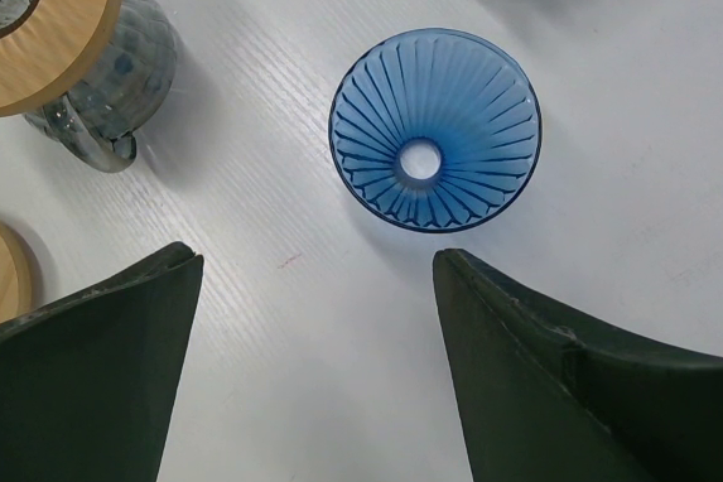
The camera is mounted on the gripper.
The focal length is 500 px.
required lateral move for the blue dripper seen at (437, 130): Right.
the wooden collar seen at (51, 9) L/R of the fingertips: Left.
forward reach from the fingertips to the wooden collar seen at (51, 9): 0.121 meters.
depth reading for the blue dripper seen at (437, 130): 0.283 meters.
